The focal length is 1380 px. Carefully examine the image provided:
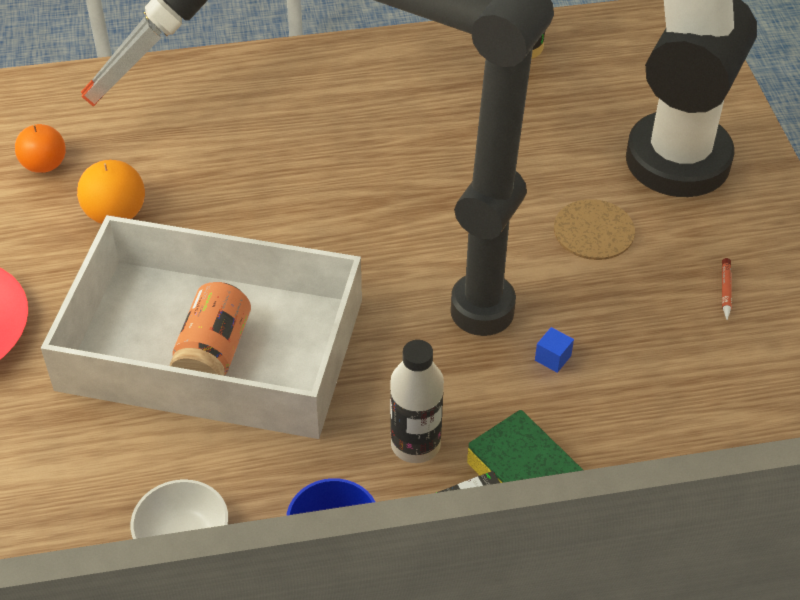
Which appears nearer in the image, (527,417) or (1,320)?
(527,417)

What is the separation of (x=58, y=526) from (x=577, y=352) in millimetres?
592

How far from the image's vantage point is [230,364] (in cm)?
153.0

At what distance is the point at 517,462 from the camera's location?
1.408 meters

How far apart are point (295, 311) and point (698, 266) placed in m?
0.480

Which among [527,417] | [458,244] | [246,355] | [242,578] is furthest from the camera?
[458,244]

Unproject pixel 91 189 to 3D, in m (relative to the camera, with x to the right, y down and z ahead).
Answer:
(-0.364, -0.130, 1.622)

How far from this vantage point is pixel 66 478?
1.434 metres

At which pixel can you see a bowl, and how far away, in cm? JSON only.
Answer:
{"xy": [178, 509], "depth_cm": 140.3}

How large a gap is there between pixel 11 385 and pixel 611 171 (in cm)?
77.4

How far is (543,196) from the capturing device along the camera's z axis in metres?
1.708

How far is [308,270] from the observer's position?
1566 millimetres

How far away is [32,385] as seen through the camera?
1.513 metres

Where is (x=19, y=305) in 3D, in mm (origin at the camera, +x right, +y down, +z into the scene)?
(-433, 6, 1563)

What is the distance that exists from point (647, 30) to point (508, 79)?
0.701 metres

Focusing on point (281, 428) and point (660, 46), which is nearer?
point (281, 428)

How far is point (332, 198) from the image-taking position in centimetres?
170.4

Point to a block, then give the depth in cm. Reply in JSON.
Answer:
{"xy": [554, 349], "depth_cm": 151.1}

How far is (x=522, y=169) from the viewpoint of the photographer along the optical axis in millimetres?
1740
